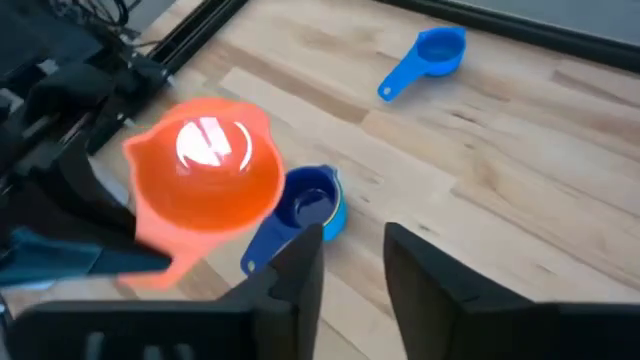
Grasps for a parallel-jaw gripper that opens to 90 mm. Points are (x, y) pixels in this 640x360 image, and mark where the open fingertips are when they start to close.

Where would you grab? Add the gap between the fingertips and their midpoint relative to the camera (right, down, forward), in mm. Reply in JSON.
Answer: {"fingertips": [[388, 68], [434, 92]], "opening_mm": 81, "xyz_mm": [122, -145, 459]}

